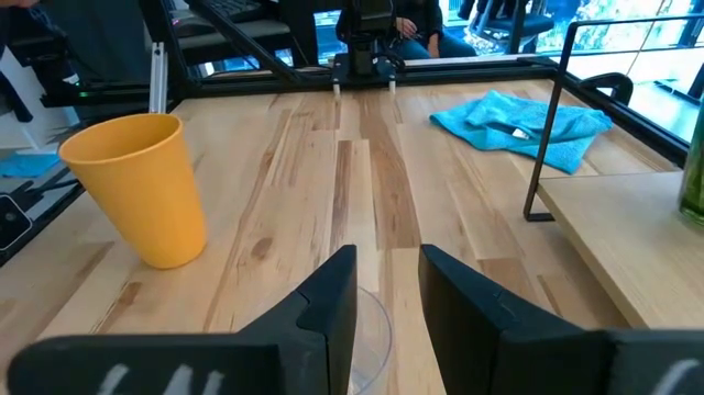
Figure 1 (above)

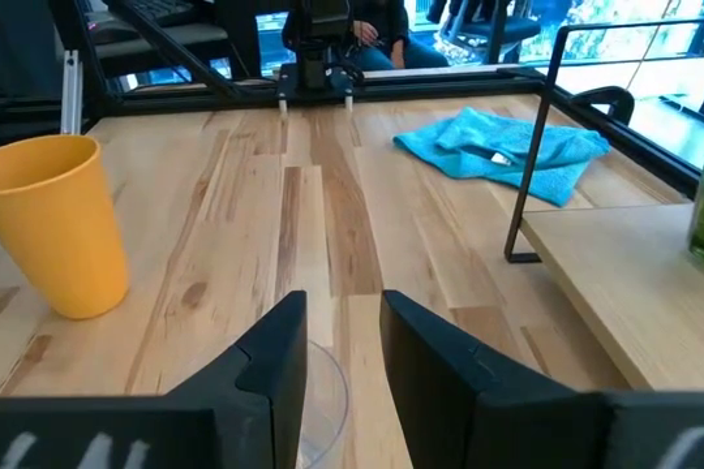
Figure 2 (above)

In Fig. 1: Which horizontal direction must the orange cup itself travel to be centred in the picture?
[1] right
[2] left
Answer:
[1]
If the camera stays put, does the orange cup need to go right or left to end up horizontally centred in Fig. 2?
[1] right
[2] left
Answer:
[1]
